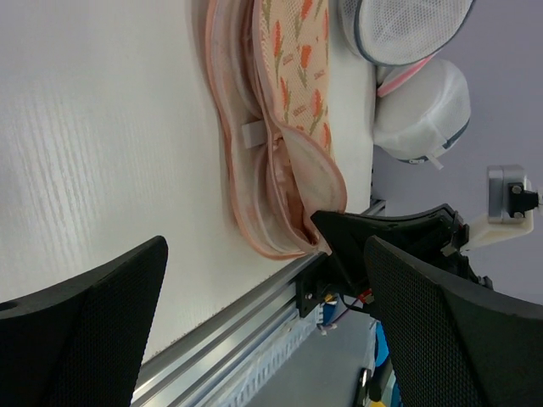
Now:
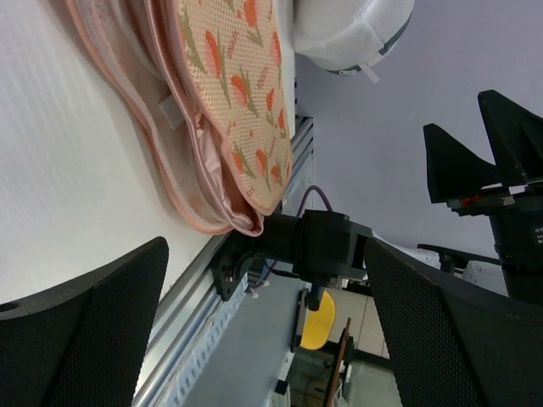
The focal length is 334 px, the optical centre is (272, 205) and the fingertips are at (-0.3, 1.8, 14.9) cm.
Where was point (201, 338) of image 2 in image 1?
[280, 338]
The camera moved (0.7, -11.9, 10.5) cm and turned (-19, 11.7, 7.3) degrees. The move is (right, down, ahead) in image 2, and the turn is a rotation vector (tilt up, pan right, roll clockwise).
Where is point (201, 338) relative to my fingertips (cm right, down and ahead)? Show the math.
Same point in image 1: (280, 338)
Lens distortion: small
With the camera's turn undone = (280, 338) rotated by (19, -11.7, -7.3) degrees = (222, 224)
Disparity in y = 224 - 338 = -114 px
Pixels from centre = 224 - 205 = 19 px
Depth = (focal length × move down - pixels from centre × move ahead) / disparity = (334 × (-11.9) - 19 × 10.5) / (-114) = (-3974.6 - 199.5) / (-114) = -4174.1 / (-114) = 36.6 cm
Right of the camera = (x - centre x) × depth / focal length = (201 - 272) × 36.6 / 334 = -7.8 cm
Down from the camera = (y - centre y) × depth / focal length = (338 - 205) × 36.6 / 334 = 14.6 cm
From the fingertips = (right, down, depth) - fingertips = (-7.8, 14.6, 36.6) - (-0.3, 1.8, 14.9) = (-7.5, 12.8, 21.7) cm
Between the fingers? no
